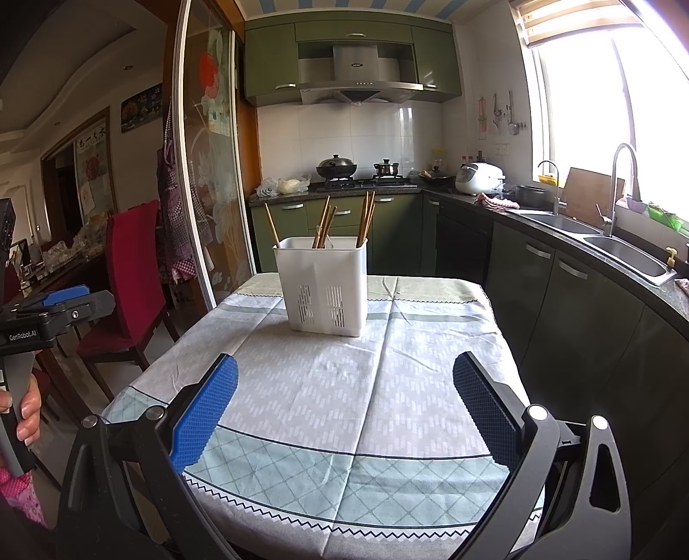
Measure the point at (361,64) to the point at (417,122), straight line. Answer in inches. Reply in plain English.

In the real scene, the point at (361,64) and the point at (417,122) are separated by 30.5 in, point to point.

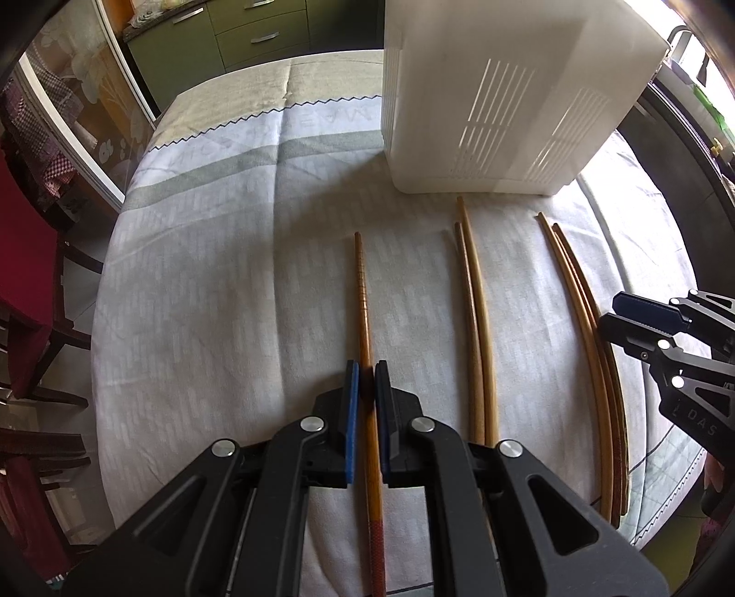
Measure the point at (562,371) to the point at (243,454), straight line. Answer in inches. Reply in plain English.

In the real scene, the point at (562,371) and the point at (243,454) are separated by 6.2 in, point to point.

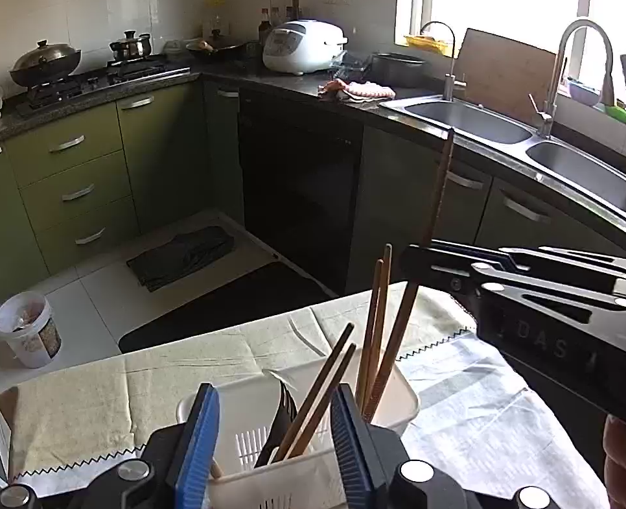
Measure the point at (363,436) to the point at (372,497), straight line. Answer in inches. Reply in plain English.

In the real scene, the point at (363,436) and the point at (372,497) are separated by 0.8 in, point to point.

